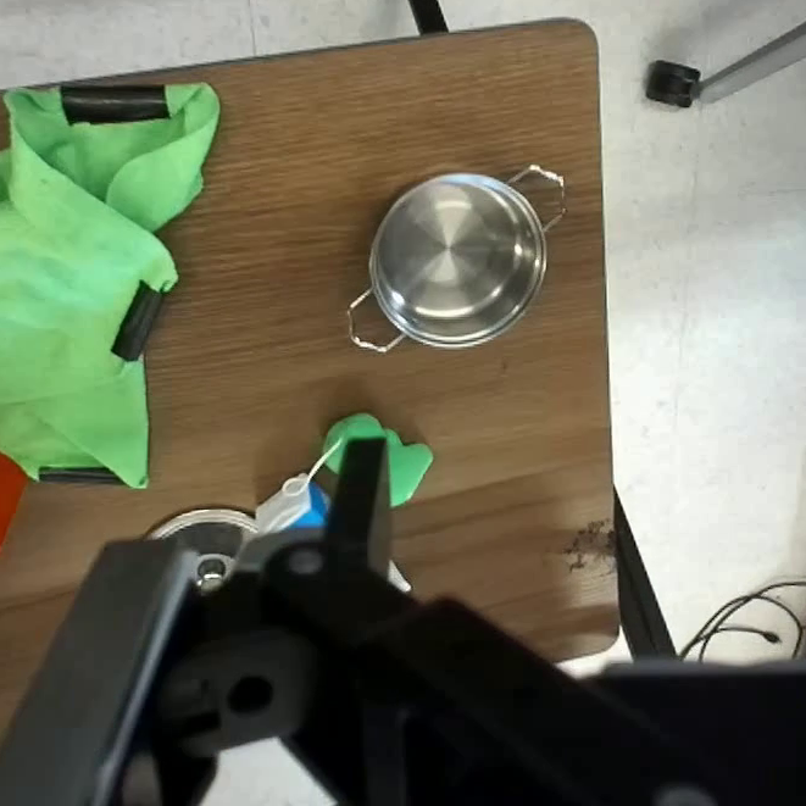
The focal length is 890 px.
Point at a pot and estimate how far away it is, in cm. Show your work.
Location: (450, 257)
Edge pixels: (376, 231), (539, 289)
Size in pixels = √((539 − 376)² + (289 − 231)²) = 173 px
Physical size ≈ 9.9 cm
Depth = focal length × physical size / size in pixels = 890 × 9.9 / 173 = 50.9 cm
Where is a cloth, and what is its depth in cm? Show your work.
Location: (33, 294)
Edge pixels: (21, 467), (95, 86)
Size in pixels = √((95 − 21)² + (467 − 86)²) = 388 px
Physical size ≈ 21.6 cm
Depth = focal length × physical size / size in pixels = 890 × 21.6 / 388 = 49.5 cm
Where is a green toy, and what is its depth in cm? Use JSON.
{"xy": [409, 468], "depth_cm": 55.2}
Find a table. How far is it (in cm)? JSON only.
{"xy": [509, 405], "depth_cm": 56.6}
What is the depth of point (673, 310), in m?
1.343
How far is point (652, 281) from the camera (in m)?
1.317
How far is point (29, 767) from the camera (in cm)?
8.4
